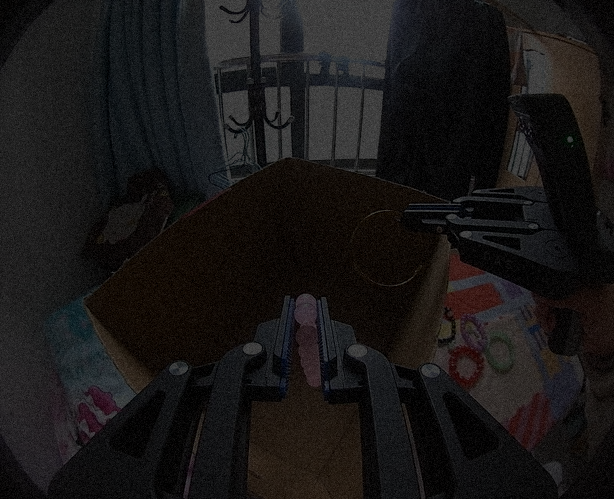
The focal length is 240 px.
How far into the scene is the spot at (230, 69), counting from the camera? about 76.8 cm
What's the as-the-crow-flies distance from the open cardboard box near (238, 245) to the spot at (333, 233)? about 14.4 cm
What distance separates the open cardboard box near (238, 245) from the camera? about 29.3 cm
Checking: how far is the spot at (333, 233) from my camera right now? about 35.8 cm
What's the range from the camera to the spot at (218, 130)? about 78.5 cm
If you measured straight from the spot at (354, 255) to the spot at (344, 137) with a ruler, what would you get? about 88.2 cm
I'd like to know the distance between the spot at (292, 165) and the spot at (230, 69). about 85.4 cm
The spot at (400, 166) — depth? about 92.5 cm
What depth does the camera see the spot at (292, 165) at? about 32.1 cm
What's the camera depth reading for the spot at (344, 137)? about 103.5 cm
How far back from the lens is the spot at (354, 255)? about 35.9 cm
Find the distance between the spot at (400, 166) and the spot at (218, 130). about 77.0 cm
